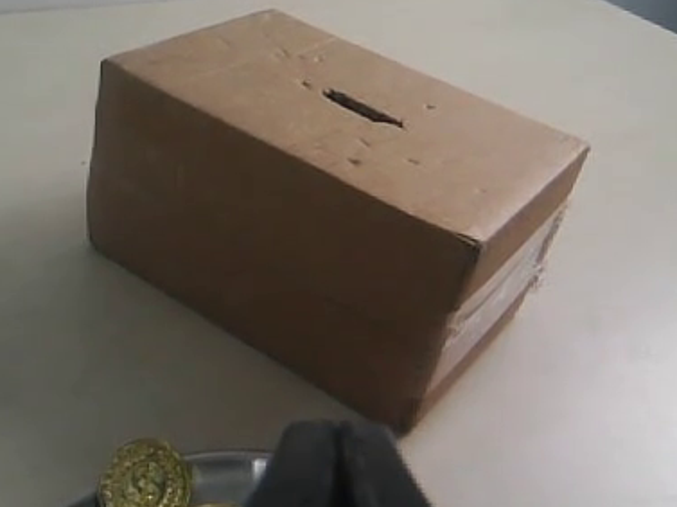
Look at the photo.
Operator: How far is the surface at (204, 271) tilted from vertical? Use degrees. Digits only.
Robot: 1
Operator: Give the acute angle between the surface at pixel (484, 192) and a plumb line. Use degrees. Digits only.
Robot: 89
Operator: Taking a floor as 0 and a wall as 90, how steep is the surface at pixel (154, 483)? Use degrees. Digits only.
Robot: 28
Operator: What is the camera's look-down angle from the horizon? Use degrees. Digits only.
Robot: 34
